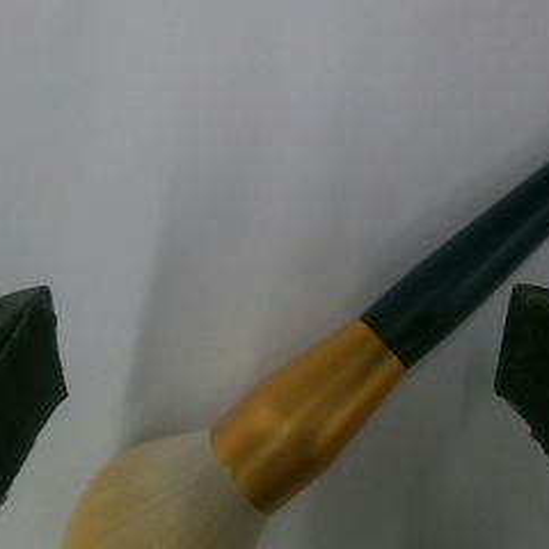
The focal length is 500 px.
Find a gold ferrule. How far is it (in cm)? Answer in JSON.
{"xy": [289, 428], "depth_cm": 11.3}
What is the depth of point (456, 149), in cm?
13.2
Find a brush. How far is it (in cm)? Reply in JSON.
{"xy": [188, 492], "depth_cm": 11.0}
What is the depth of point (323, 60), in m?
0.136
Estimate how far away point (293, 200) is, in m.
0.137
